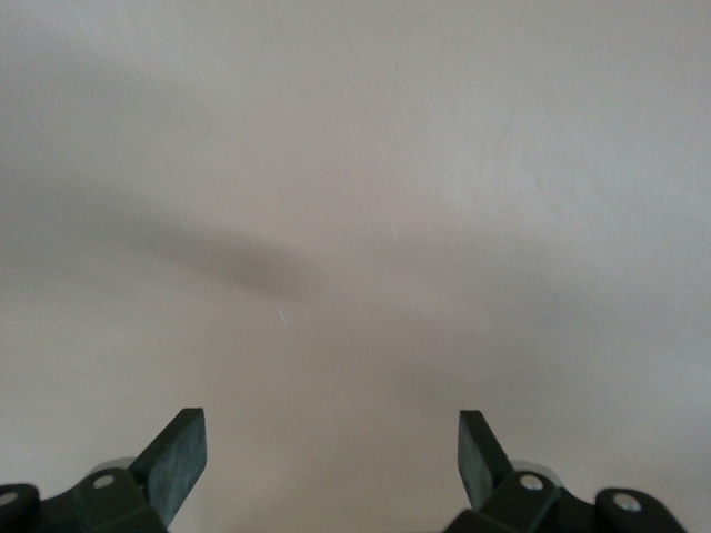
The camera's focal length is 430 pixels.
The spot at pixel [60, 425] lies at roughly 30.7 centimetres from the camera.
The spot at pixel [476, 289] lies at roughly 31.0 centimetres from the camera.
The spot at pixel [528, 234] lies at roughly 30.1 centimetres from the camera.
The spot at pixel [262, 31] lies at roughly 24.6 centimetres from the camera.
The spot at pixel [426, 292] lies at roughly 30.7 centimetres from the camera.
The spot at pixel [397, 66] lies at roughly 25.9 centimetres from the camera.
